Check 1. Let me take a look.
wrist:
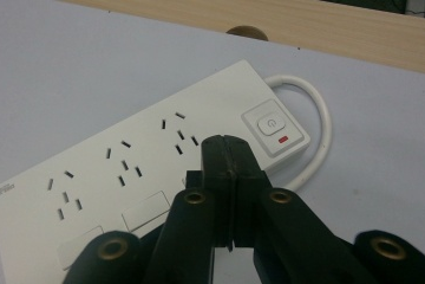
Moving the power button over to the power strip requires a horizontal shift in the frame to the left.
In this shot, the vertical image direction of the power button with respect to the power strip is up.
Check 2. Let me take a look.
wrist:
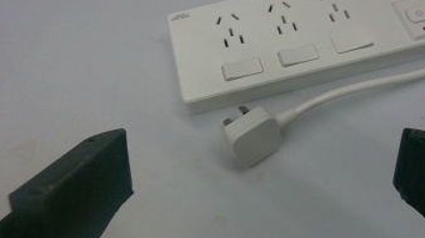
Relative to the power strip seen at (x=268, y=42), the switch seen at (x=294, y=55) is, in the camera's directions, 0.019 meters to the right, 0.011 meters down and 0.007 meters back.
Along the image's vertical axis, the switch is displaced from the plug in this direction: up.
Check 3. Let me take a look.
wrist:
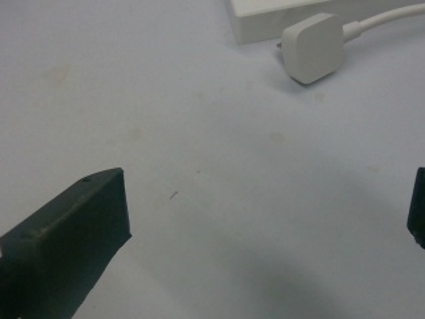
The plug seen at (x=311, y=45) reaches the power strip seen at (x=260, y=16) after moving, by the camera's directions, 0.029 meters to the left, 0.030 meters up and 0.025 meters forward.
